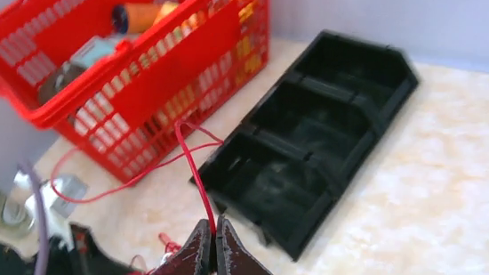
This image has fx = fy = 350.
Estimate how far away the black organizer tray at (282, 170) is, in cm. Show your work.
Actual size: about 17.9 cm
Edge pixels: (262, 98), (359, 166)
Size in the image = sqrt((359 - 262)^2 + (166 - 98)^2) = 118 px
Depth = focal length * actual size / size in the image = 350 * 17.9 / 118 = 53.1 cm
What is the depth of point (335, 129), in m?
0.570
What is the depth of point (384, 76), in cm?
57.6
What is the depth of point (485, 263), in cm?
42.2
